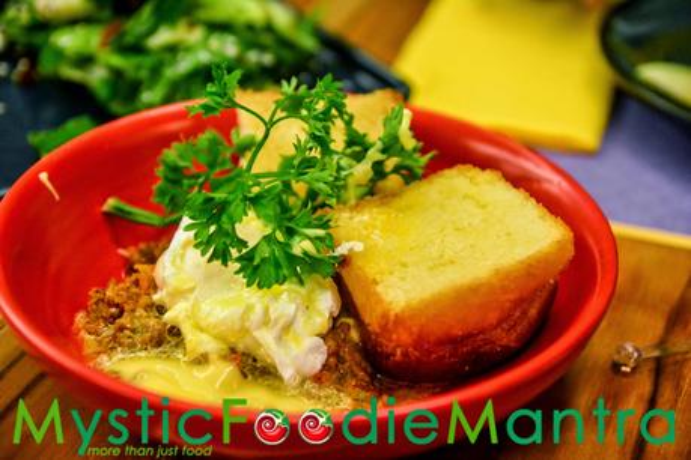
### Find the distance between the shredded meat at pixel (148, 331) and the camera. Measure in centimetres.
36.8 cm.

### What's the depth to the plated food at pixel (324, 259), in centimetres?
35.6 cm.

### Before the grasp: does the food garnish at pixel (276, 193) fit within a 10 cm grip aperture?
Yes.

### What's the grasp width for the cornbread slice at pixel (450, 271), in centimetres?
6.0 cm.

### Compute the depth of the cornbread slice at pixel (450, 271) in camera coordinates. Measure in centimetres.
35.3 cm.

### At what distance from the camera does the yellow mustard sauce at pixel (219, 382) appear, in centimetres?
34.9 cm.

